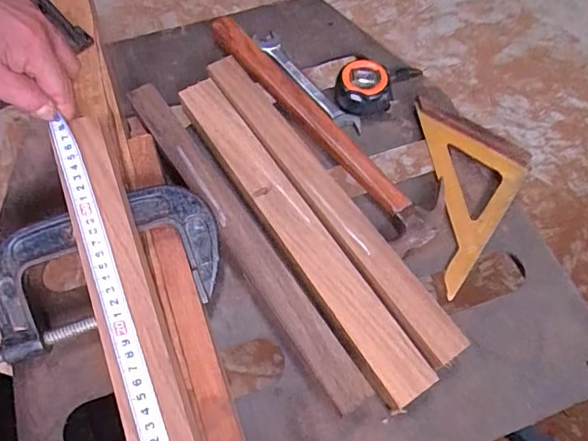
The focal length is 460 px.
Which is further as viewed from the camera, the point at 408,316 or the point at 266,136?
the point at 266,136

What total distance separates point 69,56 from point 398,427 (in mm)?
410

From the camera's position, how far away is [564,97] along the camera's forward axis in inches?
59.96

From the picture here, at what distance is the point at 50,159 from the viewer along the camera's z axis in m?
0.506

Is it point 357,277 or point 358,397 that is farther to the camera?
point 357,277

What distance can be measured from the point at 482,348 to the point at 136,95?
426mm

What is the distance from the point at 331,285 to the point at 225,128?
19.9 cm

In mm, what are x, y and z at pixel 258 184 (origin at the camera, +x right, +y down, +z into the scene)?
(-35, -36, 456)

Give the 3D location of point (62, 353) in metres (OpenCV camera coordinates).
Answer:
(-0.203, 0.116, 0.408)

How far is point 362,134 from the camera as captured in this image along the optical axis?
0.513 m

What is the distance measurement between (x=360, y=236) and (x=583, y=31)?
5.426ft

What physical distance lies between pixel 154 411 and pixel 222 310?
0.128 metres

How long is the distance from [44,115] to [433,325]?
0.365 metres

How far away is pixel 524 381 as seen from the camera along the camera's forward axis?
40.5 cm

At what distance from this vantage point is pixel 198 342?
0.376m

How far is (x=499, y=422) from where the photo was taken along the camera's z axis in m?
0.391

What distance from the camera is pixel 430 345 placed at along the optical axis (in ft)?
1.265

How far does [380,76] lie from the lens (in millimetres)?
506

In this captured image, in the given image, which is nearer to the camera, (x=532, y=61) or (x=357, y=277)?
(x=357, y=277)

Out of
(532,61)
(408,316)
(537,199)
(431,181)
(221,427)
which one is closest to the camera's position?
(221,427)

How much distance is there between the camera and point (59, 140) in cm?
38.5

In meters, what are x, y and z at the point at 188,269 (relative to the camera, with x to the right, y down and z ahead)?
(-0.091, 0.043, 0.403)

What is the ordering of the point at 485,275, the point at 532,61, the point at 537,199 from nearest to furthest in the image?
the point at 485,275 → the point at 537,199 → the point at 532,61
